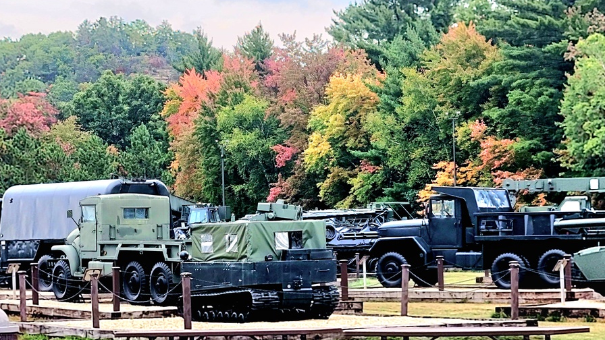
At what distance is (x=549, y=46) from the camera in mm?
48514

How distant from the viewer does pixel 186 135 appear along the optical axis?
7668 centimetres

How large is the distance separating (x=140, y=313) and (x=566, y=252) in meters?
9.99

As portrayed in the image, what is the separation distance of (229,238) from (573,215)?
31.2 ft

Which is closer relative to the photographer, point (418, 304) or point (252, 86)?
point (418, 304)

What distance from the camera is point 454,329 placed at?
12512 millimetres

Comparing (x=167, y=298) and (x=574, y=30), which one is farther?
(x=574, y=30)

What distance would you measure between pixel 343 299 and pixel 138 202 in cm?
582

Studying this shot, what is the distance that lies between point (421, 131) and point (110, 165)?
15.3 metres

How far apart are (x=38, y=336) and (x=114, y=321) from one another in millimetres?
1745

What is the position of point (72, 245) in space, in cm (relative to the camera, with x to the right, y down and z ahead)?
(-515, 170, 2748)

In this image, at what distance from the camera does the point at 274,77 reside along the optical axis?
76.3m

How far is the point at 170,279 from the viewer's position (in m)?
23.7

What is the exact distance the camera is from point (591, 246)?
89.4ft

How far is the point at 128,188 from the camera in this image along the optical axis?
29239 millimetres

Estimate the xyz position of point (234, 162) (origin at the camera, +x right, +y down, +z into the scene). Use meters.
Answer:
(-3.89, -0.41, 70.49)

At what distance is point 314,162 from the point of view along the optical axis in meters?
61.4

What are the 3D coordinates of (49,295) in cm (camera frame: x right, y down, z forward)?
(-584, 291, 2833)

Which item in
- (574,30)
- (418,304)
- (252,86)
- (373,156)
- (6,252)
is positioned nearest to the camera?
(418,304)

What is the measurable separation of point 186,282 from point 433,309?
7082 millimetres

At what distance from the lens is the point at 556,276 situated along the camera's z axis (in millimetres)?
26611

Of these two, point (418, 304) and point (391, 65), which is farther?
point (391, 65)

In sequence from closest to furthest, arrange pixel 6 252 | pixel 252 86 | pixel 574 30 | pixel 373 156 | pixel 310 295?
1. pixel 310 295
2. pixel 6 252
3. pixel 574 30
4. pixel 373 156
5. pixel 252 86
